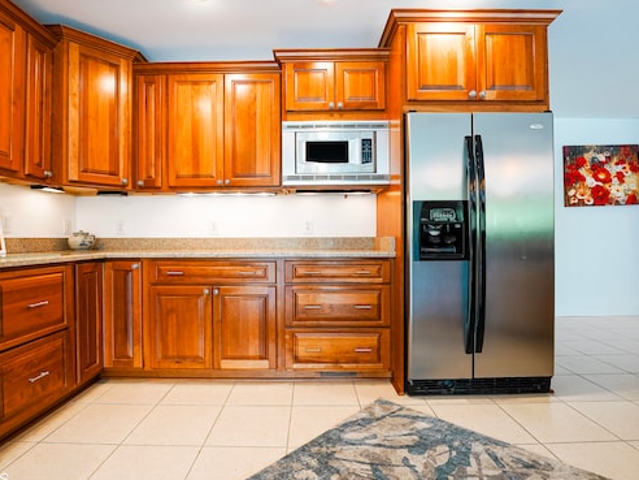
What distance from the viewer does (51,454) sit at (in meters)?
1.76

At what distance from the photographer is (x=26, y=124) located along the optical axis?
226cm

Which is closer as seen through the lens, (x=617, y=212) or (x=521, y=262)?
(x=521, y=262)

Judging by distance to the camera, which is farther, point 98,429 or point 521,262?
point 521,262

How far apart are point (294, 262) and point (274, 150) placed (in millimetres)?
945

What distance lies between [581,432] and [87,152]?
3.53m

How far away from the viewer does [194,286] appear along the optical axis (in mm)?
2636

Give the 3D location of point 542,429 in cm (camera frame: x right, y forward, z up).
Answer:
(119, 205, -101)

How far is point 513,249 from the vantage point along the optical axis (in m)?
2.40

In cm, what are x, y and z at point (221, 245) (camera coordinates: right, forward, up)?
(-88, 327, -4)

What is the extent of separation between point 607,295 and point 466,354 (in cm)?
364

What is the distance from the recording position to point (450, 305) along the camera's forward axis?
2405mm

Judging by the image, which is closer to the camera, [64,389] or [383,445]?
[383,445]

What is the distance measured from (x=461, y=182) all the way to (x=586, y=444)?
4.98 ft

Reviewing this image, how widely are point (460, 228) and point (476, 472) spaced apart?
1.32 metres

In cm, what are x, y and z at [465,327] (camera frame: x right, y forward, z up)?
(93, 241, -55)

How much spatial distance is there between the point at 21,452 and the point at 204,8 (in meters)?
2.71

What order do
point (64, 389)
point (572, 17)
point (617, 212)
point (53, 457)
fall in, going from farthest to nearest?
point (617, 212)
point (572, 17)
point (64, 389)
point (53, 457)

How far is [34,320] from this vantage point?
1964mm

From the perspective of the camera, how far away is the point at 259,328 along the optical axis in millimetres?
2660

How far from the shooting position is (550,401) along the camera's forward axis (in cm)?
242

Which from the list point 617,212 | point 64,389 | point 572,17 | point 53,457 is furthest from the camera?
point 617,212

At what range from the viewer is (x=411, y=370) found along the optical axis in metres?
2.43
